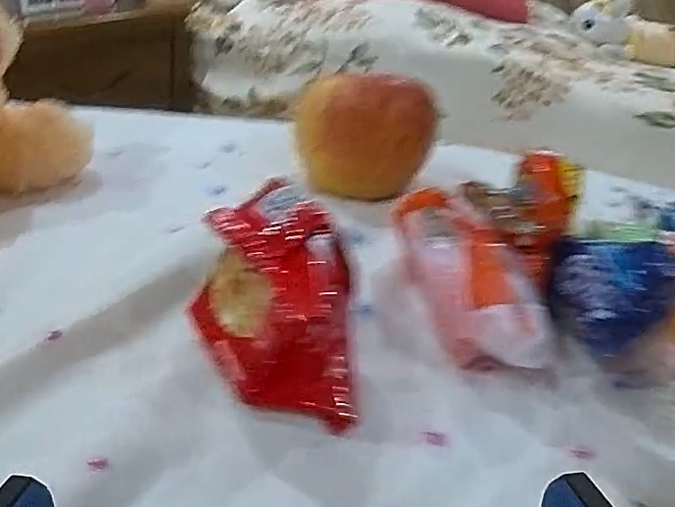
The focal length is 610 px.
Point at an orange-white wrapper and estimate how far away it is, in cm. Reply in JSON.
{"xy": [469, 291], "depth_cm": 23.5}
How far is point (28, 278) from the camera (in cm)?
27.4
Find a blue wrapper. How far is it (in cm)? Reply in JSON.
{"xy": [611, 291], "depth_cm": 22.0}
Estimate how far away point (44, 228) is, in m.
0.321
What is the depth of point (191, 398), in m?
0.215
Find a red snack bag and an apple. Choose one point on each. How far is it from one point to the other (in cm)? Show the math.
Red snack bag: pixel (288, 316), depth ≈ 18.4 cm
Apple: pixel (366, 134), depth ≈ 34.1 cm
Difference across the image ≈ 11.2 cm
Depth difference = 34.1 − 18.4 = 15.7 cm
Distance = √(difference across the image² + depth difference²) = √(11.2² + 15.7²) = 19.3 cm
